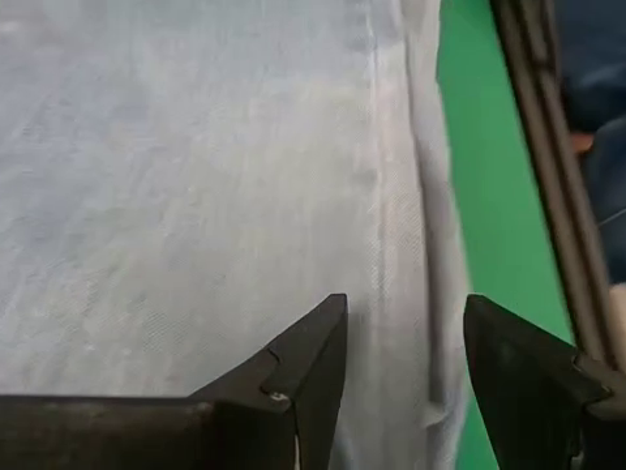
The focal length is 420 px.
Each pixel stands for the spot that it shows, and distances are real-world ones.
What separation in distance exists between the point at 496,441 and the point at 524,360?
0.023m

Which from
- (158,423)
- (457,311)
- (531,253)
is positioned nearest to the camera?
(158,423)

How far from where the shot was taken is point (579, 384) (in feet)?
0.186

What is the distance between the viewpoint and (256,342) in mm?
154

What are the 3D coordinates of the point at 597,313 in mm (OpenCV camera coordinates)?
(135, 38, 187)

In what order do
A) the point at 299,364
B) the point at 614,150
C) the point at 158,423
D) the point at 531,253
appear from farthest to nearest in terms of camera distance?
the point at 614,150 → the point at 531,253 → the point at 299,364 → the point at 158,423

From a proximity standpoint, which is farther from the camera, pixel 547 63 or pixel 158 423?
pixel 547 63

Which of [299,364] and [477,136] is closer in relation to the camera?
[299,364]

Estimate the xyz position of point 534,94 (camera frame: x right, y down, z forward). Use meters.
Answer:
(0.123, -0.078, 0.224)

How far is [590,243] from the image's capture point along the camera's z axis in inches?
7.66

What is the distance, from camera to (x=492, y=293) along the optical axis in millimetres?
194

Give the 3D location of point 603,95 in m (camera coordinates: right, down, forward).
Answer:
(0.347, -0.167, 0.472)

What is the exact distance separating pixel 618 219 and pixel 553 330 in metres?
0.281

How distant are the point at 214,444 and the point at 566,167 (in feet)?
0.740

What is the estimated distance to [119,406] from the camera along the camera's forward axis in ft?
0.121

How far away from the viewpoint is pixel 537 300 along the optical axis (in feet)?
0.625

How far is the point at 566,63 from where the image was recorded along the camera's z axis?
0.472m

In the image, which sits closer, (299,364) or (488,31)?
(299,364)

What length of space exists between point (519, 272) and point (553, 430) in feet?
0.498

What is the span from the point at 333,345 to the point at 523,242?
156mm

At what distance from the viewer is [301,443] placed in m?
0.063

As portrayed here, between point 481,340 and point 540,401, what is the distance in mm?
23

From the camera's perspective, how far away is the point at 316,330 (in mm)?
80
